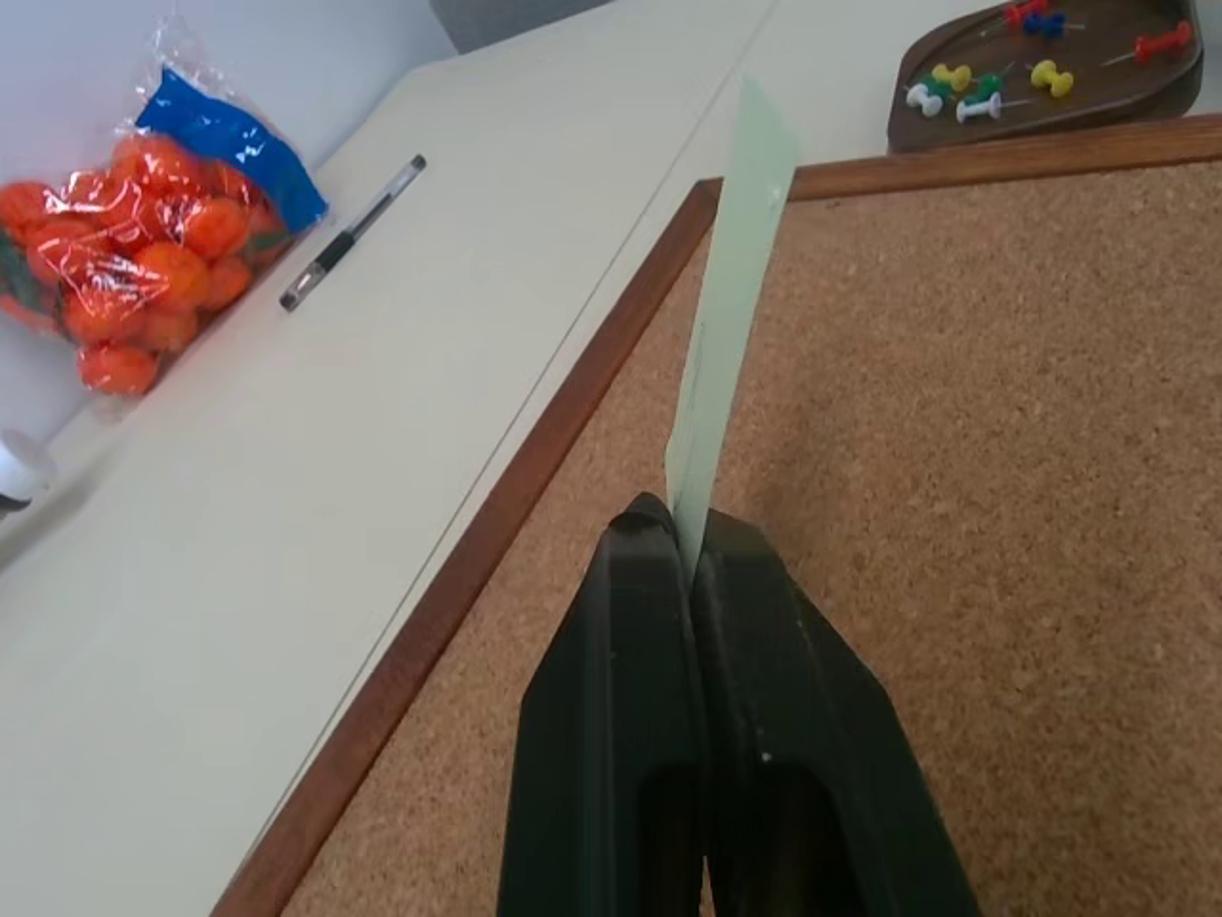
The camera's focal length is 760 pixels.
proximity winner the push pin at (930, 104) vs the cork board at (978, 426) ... cork board
